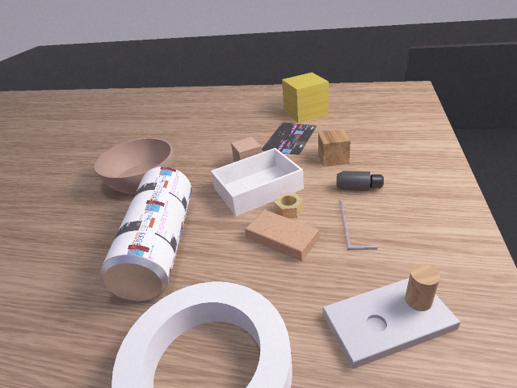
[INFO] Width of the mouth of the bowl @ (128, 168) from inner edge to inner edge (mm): 88
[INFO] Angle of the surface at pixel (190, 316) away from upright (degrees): 0
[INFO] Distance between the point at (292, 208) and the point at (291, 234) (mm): 38
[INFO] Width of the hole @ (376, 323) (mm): 14
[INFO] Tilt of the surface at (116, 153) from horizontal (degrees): 78
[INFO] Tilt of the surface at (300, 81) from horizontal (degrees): 0
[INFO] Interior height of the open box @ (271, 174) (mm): 23
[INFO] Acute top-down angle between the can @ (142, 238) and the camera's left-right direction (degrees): 90
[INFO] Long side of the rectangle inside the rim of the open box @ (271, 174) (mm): 80
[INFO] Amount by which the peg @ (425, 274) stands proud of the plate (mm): 29
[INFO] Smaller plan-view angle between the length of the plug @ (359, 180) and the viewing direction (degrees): 74
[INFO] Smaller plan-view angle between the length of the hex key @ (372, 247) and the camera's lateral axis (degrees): 86
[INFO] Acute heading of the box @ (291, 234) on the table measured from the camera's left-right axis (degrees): 35
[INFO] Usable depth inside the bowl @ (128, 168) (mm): 30
